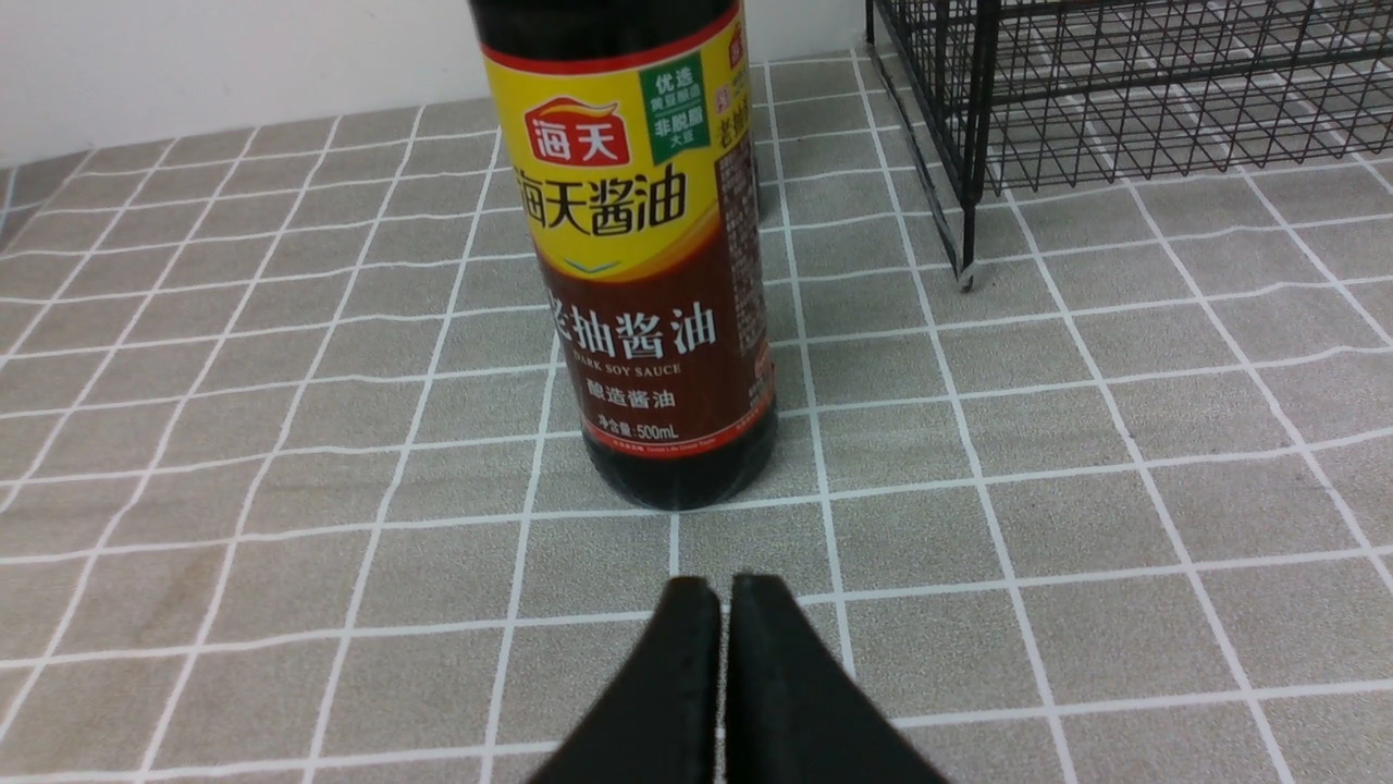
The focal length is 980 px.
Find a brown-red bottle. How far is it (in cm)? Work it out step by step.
Position in the image: (653, 272)
Edge pixels: (536, 258), (759, 239)
Size in pixels = sqrt((759 - 536)^2 + (258 - 239)^2) = 224 px
True size: about 5.9 cm
Depth = focal length * true size / size in pixels = 980 * 5.9 / 224 = 25.8 cm
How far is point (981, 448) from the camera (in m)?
0.317
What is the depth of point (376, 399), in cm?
36.8
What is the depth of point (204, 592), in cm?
30.5
